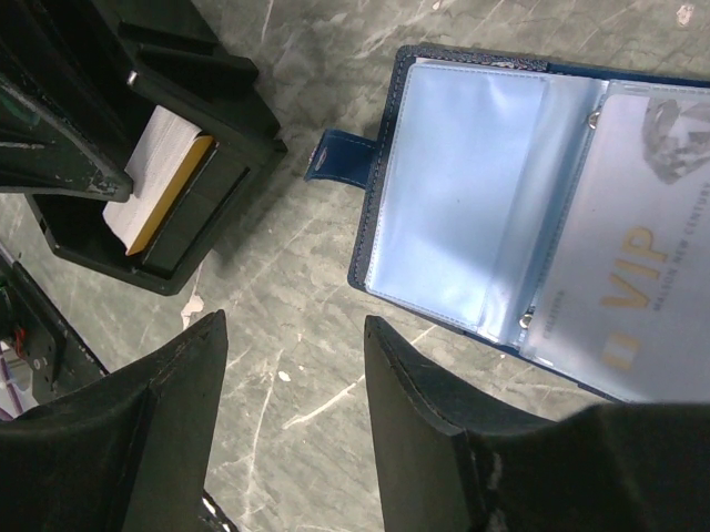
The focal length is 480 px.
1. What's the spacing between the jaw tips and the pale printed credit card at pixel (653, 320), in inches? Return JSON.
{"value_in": 4.3}
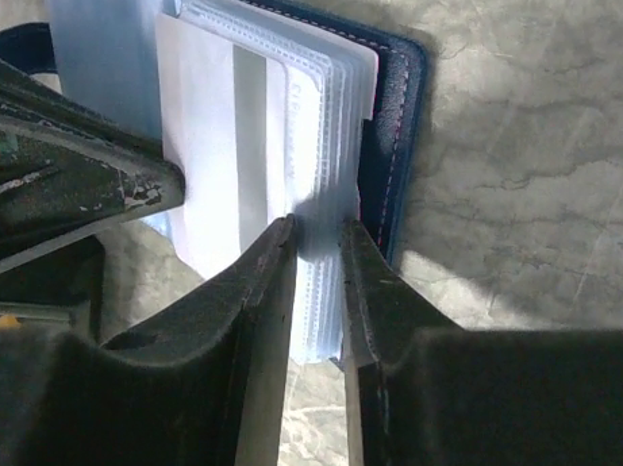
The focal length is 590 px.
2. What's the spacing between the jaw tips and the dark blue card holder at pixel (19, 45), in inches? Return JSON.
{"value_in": 6.0}
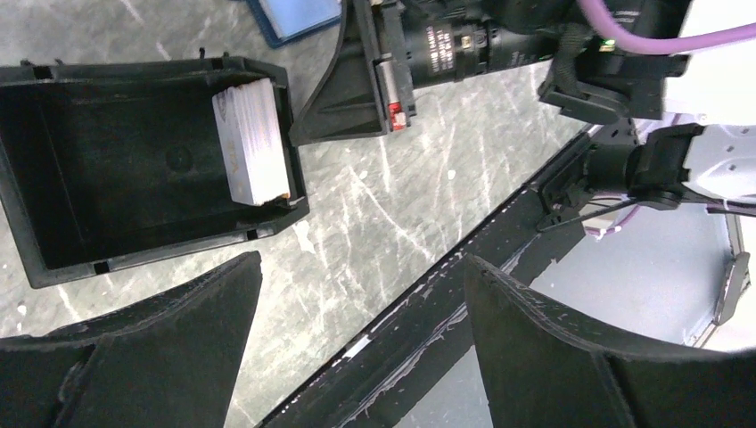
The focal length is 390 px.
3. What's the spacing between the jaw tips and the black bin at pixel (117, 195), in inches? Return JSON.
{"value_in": 9.4}
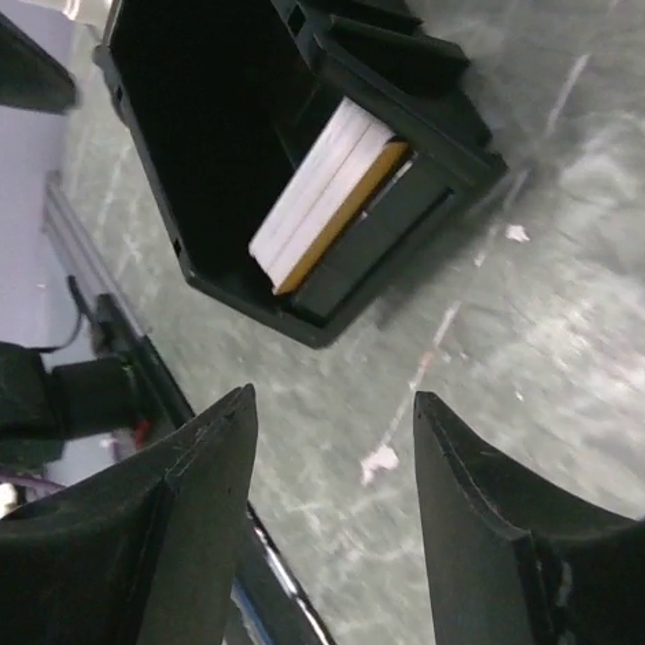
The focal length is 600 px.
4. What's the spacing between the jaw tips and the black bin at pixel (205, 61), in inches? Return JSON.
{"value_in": 9.3}
